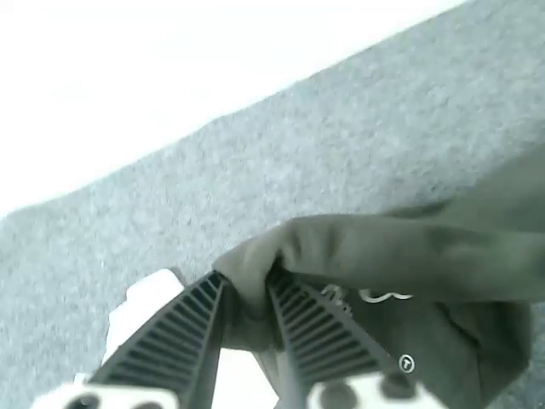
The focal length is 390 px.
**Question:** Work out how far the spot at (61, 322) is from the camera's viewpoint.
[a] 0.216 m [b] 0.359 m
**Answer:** b

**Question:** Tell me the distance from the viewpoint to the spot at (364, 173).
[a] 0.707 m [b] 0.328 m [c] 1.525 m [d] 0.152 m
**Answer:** b

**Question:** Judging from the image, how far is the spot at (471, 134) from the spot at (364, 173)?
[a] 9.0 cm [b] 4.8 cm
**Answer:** a

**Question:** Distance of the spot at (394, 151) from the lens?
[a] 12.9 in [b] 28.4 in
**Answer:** a

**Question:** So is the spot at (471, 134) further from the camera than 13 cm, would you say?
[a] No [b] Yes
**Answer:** b

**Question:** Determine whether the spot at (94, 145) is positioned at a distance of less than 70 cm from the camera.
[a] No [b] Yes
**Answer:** b

